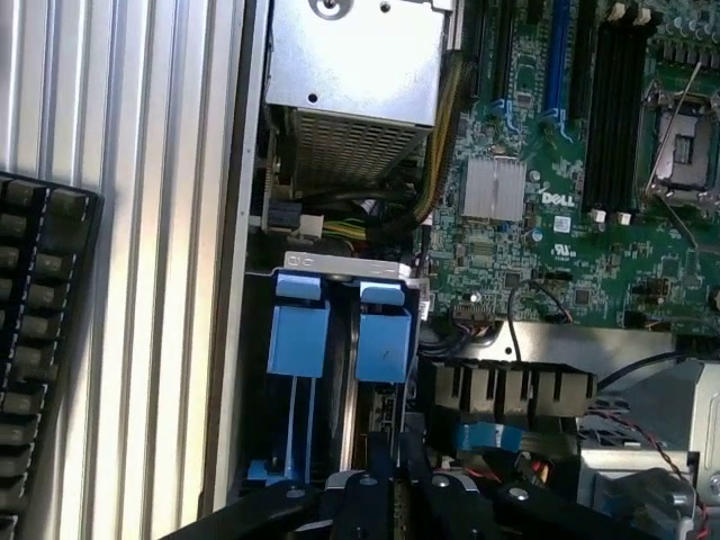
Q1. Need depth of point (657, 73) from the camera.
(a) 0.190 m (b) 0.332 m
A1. b

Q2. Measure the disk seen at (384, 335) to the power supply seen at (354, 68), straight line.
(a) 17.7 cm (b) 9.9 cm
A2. b

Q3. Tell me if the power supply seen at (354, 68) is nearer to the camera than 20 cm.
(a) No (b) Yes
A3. b

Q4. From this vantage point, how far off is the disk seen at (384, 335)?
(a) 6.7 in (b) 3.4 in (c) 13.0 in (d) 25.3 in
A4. a

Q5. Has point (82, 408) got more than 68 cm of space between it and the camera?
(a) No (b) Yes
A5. a

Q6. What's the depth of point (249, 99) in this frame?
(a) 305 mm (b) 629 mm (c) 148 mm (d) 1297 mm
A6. c

